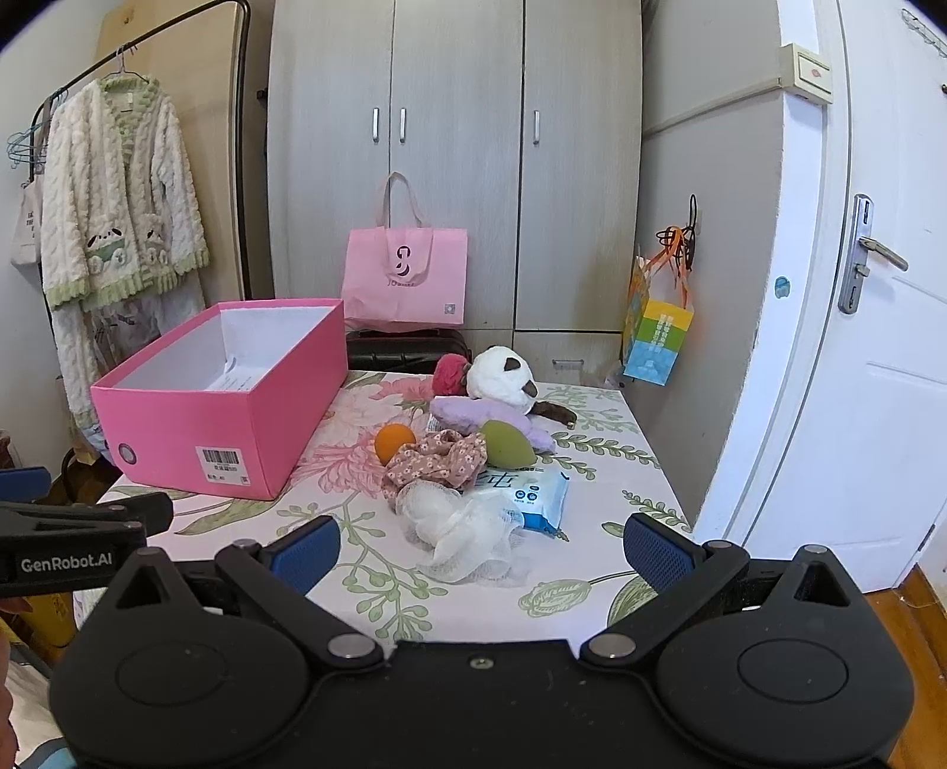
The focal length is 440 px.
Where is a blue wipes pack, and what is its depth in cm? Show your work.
Pixel: (534, 492)
Endpoints: (475, 483), (563, 505)
Size in the image = sqrt((563 - 475)^2 + (505 - 483)^2) = 91 px
True size ≈ 7.7 cm
Depth = focal length * true size / size in the image = 440 * 7.7 / 91 = 37.2 cm
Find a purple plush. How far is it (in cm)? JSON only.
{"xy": [465, 414], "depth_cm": 40.8}
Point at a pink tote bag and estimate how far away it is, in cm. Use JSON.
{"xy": [406, 276], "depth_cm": 105.2}
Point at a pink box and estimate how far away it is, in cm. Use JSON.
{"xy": [218, 407], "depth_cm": 30.9}
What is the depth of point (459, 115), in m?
0.957
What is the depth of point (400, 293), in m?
1.055
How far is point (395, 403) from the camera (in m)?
0.535
